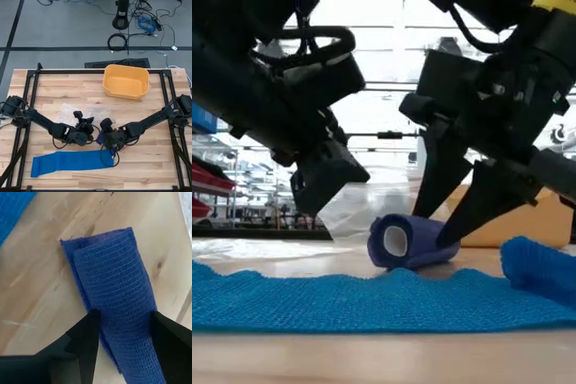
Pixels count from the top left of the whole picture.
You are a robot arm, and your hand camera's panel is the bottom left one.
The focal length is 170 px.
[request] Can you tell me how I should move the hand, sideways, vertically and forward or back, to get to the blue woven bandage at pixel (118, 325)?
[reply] 0.004 m to the left, then 0.003 m down, then 0.004 m back
